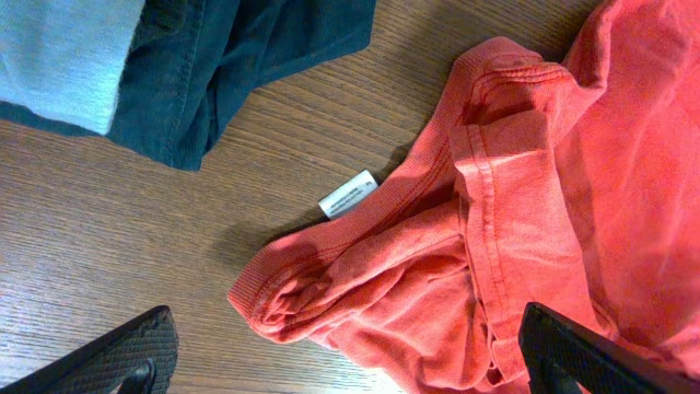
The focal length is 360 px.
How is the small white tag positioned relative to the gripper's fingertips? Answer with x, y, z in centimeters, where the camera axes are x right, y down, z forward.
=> (-0.1, -3.6, 10.4)
